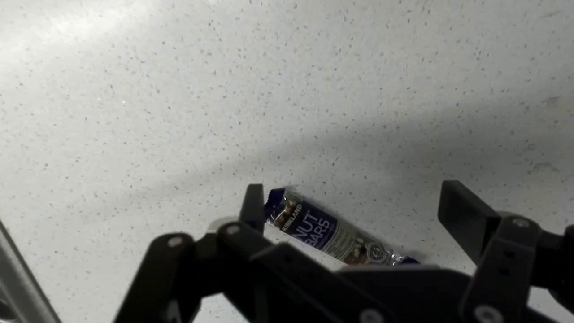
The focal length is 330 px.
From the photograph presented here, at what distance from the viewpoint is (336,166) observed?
30.6cm

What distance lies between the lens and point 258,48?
0.908 feet

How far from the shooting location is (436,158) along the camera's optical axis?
0.302m

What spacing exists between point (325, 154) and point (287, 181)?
1.74 inches

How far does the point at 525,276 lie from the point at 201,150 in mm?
266

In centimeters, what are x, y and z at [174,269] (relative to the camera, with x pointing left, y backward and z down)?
(3.3, -9.3, 3.2)

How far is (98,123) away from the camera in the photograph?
11.75 inches

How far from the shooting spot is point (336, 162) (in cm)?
30.5

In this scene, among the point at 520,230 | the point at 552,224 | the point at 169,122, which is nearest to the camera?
the point at 520,230

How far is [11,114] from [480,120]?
0.422 meters

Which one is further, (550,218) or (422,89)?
(550,218)

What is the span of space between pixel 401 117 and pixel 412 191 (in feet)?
0.238

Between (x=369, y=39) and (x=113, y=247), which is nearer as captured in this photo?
(x=369, y=39)

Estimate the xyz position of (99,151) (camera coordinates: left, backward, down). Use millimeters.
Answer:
(178, -306, -6)

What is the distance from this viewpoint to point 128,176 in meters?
0.313

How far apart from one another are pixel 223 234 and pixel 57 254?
0.327 metres

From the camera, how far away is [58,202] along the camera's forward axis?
32.3 centimetres

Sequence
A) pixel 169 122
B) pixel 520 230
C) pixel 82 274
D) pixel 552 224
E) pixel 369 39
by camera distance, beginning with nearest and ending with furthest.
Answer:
pixel 520 230 → pixel 369 39 → pixel 169 122 → pixel 552 224 → pixel 82 274

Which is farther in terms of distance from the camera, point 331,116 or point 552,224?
point 552,224

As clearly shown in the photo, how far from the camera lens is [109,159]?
309mm

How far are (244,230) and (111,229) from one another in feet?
0.911

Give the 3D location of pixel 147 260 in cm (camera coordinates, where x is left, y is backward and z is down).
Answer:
(4.2, -9.7, 3.0)

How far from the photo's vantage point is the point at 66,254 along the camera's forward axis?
340mm
